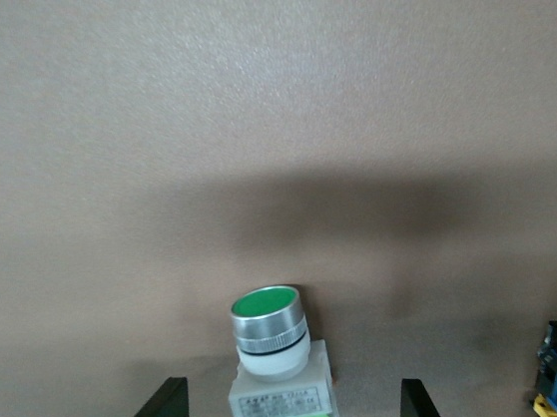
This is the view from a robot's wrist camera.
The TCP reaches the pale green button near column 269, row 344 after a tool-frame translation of 0.008 meters to the left, 0.027 meters up and 0.020 meters back.
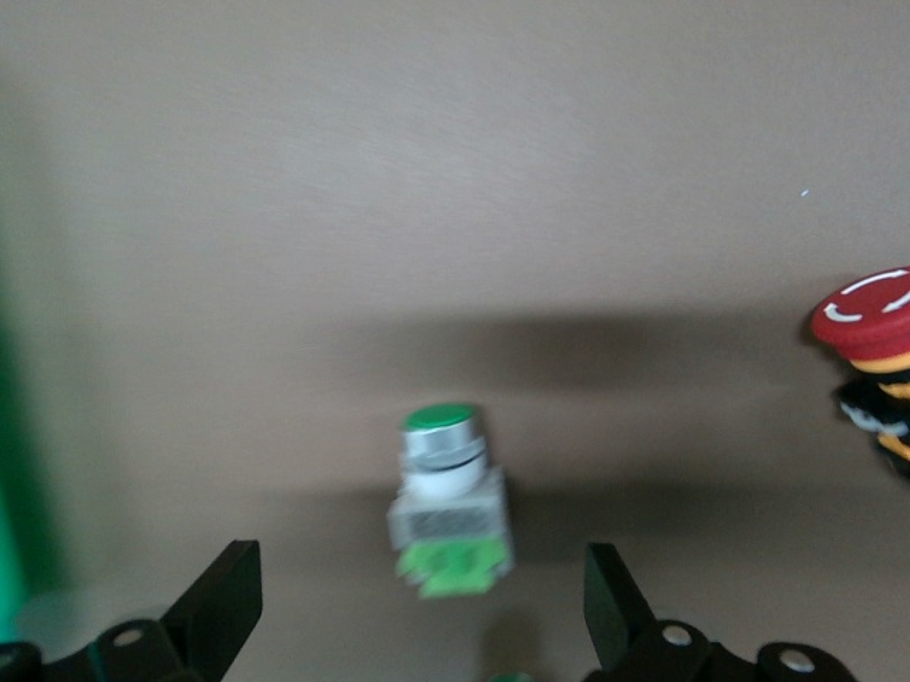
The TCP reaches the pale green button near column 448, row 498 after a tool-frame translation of 0.006 meters to the right, 0.006 meters up and 0.031 meters forward.
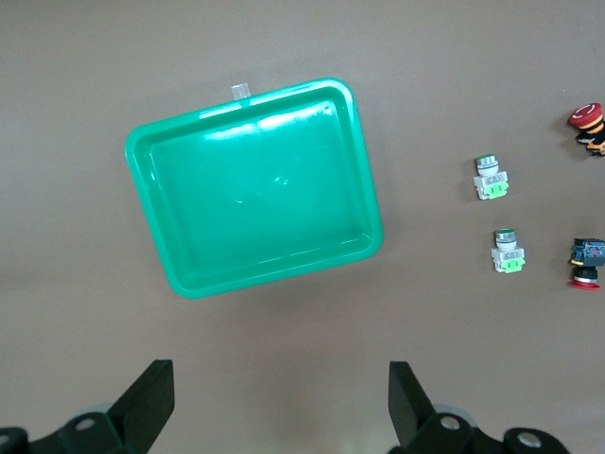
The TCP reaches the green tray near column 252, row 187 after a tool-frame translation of 0.070 meters to the left, 0.093 meters up and 0.399 meters forward.
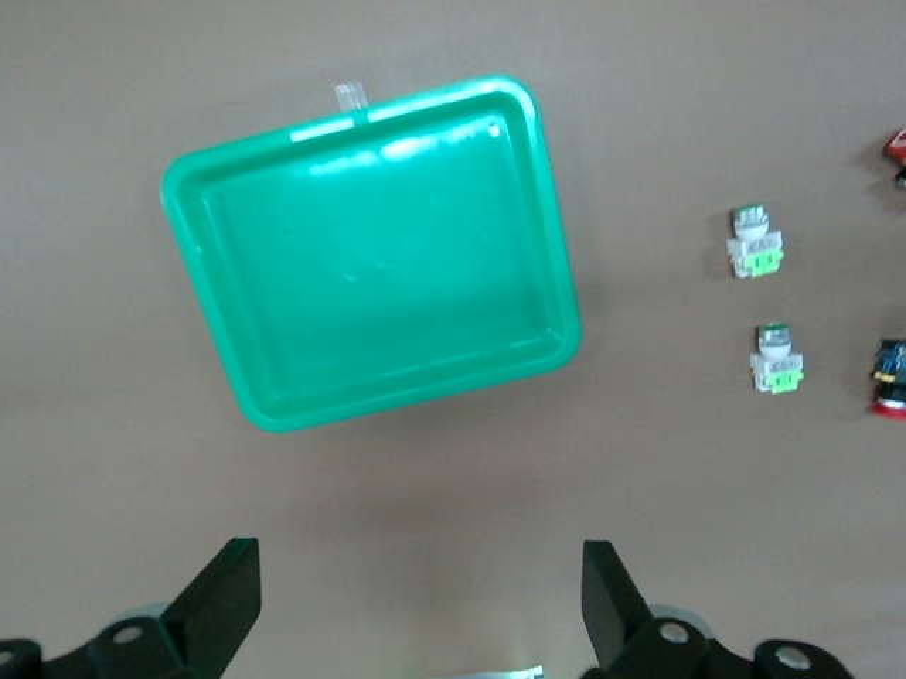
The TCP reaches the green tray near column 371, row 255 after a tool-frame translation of 0.071 meters to the left, 0.116 meters up and 0.361 meters forward.
